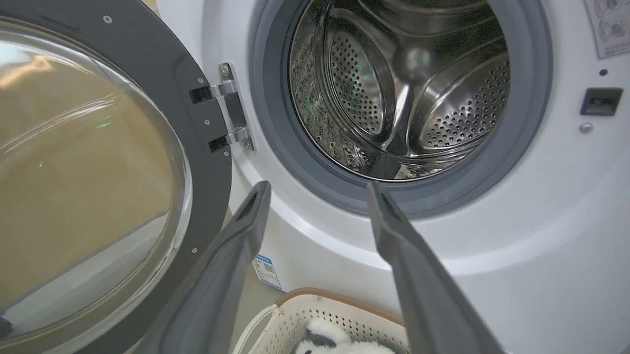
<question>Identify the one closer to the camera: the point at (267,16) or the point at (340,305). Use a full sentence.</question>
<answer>From the camera's viewpoint, the closer of the point at (267,16) and the point at (340,305) is the point at (267,16).</answer>
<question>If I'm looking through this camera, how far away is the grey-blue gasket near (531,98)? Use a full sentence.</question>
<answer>The distance between the camera and the grey-blue gasket near (531,98) comes out to 0.200 metres.</answer>
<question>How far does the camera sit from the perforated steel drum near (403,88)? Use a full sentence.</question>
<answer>The distance between the camera and the perforated steel drum near (403,88) comes out to 0.607 metres.</answer>
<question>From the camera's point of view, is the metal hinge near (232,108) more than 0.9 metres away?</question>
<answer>no</answer>
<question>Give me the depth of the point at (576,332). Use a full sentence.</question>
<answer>The range from the camera to the point at (576,332) is 0.260 metres.</answer>
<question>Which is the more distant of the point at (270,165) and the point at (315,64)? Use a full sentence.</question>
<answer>Ranking the point at (270,165) and the point at (315,64) by depth, the farther comes out as the point at (315,64).</answer>
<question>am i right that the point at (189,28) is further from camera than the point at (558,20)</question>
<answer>yes</answer>
